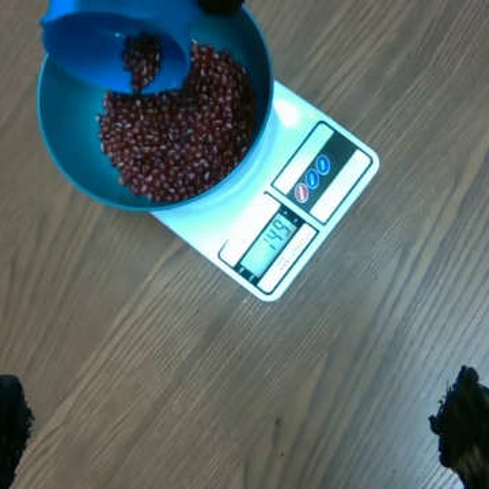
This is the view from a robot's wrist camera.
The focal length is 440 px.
How far away from the viewer does the small blue scoop sit in cm? Number only.
Answer:
26.0
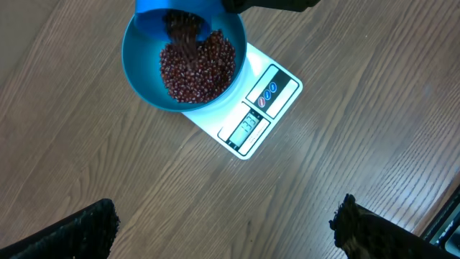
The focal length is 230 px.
How far away from the viewer does the bowl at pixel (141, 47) sit in cm? Number only.
Answer:
33.6
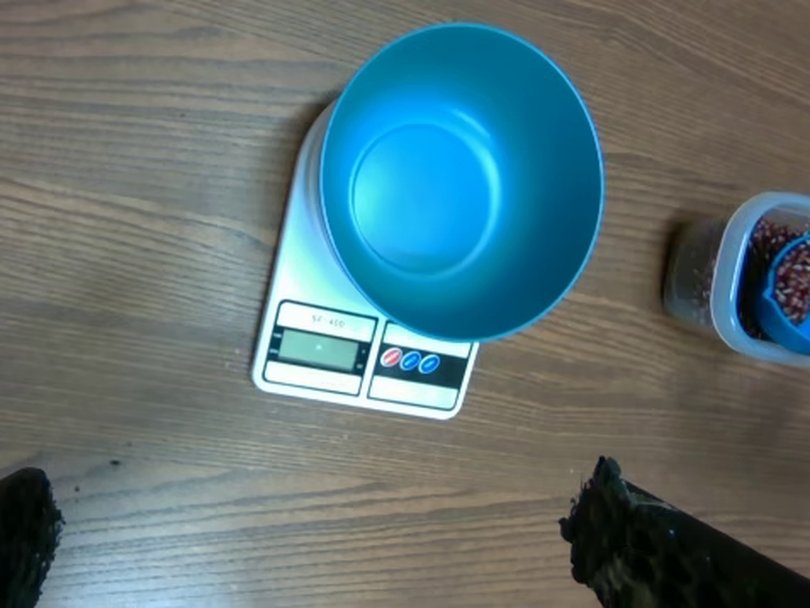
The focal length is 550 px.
How far away from the viewer does the deep blue bowl at pixel (464, 177) sit in cm? Number only.
Answer:
36.4
